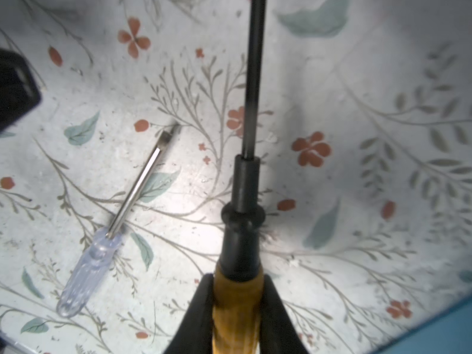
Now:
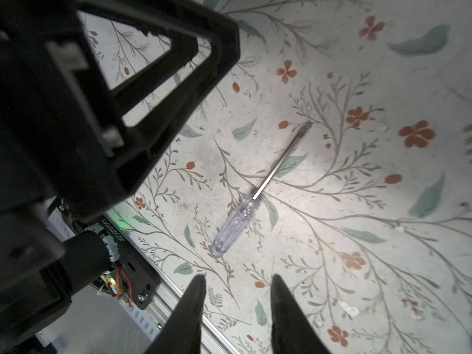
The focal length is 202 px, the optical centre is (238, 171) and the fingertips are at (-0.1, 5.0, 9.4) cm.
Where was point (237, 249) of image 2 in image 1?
[105, 296]
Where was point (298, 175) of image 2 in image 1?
[172, 199]
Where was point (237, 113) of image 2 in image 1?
[66, 101]
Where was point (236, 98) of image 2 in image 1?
[59, 76]
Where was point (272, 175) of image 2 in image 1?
[132, 201]
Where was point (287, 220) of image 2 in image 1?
[165, 257]
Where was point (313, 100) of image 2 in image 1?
[180, 90]
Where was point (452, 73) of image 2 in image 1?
[351, 69]
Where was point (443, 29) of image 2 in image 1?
[342, 2]
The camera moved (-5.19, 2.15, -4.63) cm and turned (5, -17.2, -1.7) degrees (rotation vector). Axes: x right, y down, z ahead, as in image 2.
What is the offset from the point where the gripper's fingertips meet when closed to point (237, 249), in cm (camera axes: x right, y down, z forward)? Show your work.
In image 1: (105, 296)
Lens distortion: small
Without the rotation = (105, 296) rotated by (-5, 17.2, 1.7) degrees = (172, 299)
Parallax in x = 172 - 237 = -65 px
Pixels from centre = 172 - 238 = -66 px
Depth = (focal length * move right - pixels from centre * move ahead) / parallax = (202 * (-5.19) - (-66) * (-4.63)) / (-65) = (-1048.38 - 305.58) / (-65) = -1353.96 / (-65) = 20.8 cm
Right of the camera ~ 0.0 cm
Down from the camera ~ 7.5 cm
From the fingertips = (right, down, depth) - fingertips = (0.0, 7.5, 20.8) - (-0.1, 5.0, 9.4) = (0.1, 2.5, 11.4) cm
Between the fingers? no
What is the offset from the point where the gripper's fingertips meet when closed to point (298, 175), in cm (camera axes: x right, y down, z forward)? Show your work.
In image 1: (172, 199)
Lens distortion: small
Without the rotation = (172, 199) rotated by (-5, 17.2, 1.7) degrees = (233, 214)
Parallax in x = 233 - 298 = -65 px
Pixels from centre = 233 - 238 = -5 px
Depth = (focal length * move right - pixels from centre * move ahead) / parallax = (202 * (-5.19) - (-5) * (-4.63)) / (-65) = (-1048.38 - 23.15) / (-65) = -1071.53 / (-65) = 16.5 cm
Right of the camera = (x - centre x) * depth / focal length = (298 - 238) * 16.5 / 202 = 4.9 cm
Down from the camera = (y - centre y) * depth / focal length = (175 - 171) * 16.5 / 202 = 0.3 cm
From the fingertips = (right, down, depth) - fingertips = (4.9, 0.3, 16.5) - (-0.1, 5.0, 9.4) = (5.0, -4.7, 7.1) cm
Between the fingers? no
